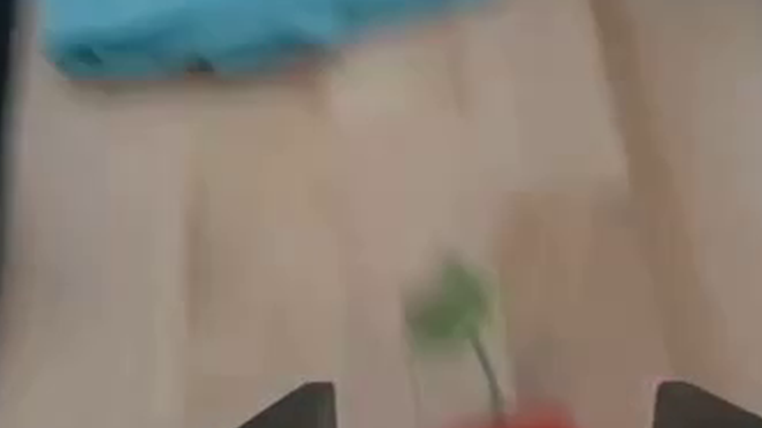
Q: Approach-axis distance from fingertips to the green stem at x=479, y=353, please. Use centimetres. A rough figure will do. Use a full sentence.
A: The green stem at x=479, y=353 lies ahead of the gripper tips, along the gripper axis, by 10 centimetres.
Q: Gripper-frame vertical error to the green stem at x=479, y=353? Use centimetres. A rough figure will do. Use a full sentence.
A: The up/down move of the end effector in its own frame that lines it up with the green stem at x=479, y=353 is 4 centimetres down.
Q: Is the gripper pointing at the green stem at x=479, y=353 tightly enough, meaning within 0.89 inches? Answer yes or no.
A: No.
